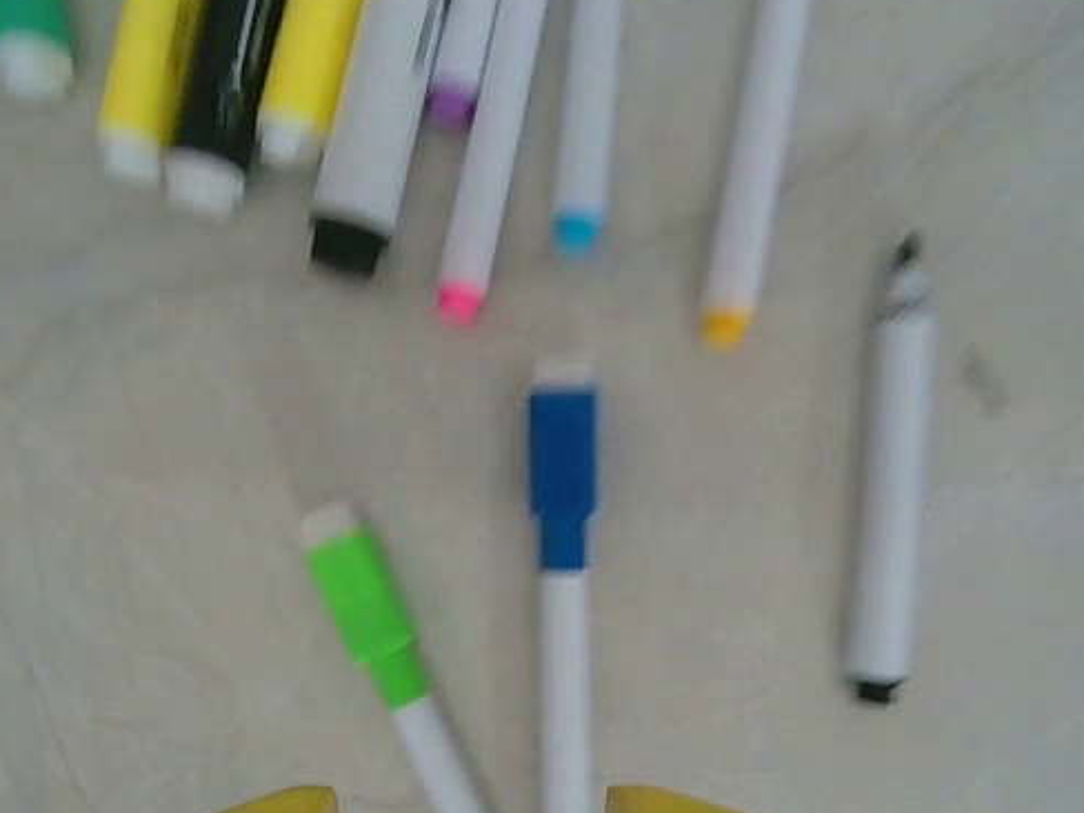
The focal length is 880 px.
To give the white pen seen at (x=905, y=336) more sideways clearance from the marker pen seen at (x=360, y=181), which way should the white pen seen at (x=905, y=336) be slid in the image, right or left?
right
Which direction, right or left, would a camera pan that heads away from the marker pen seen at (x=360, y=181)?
right
